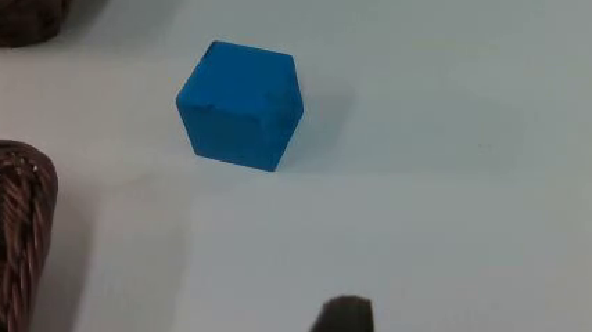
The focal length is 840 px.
the blue cube physical width (cm): 7.4
viewer distance to the blue cube (cm): 44.9
